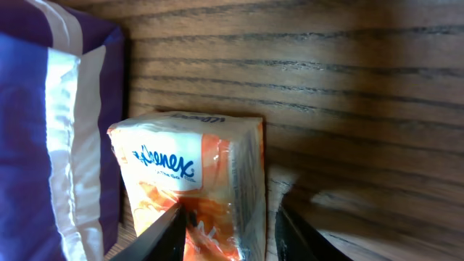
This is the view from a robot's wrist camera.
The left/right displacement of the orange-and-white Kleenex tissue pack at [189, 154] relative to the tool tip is 0.012 meters to the left.
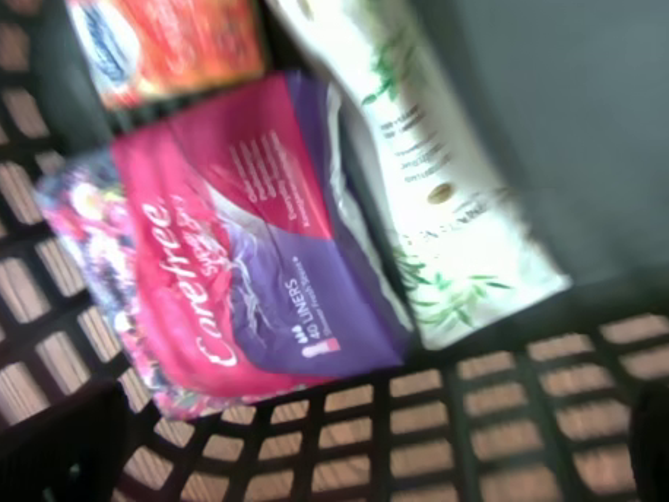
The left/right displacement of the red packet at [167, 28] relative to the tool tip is 0.085 meters to the left.
